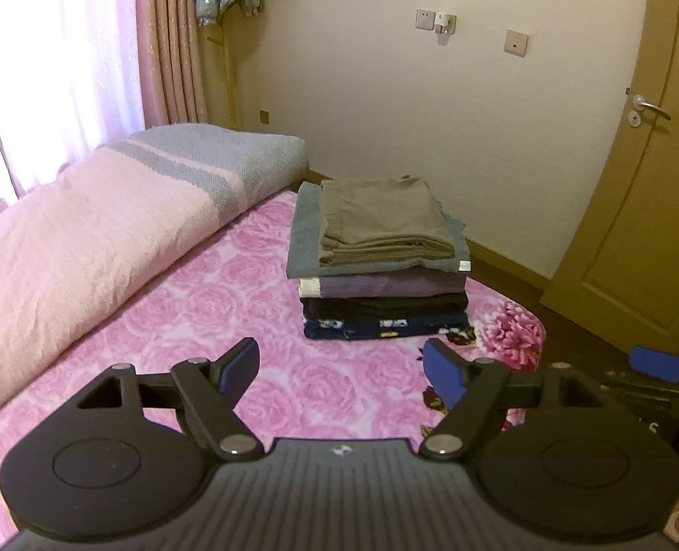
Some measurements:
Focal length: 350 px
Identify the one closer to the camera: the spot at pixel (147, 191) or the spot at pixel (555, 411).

the spot at pixel (555, 411)

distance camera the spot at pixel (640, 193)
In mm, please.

around 864 millimeters

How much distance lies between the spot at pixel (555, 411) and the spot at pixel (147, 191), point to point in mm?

around 948 millimeters

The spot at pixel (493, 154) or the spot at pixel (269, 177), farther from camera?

the spot at pixel (493, 154)

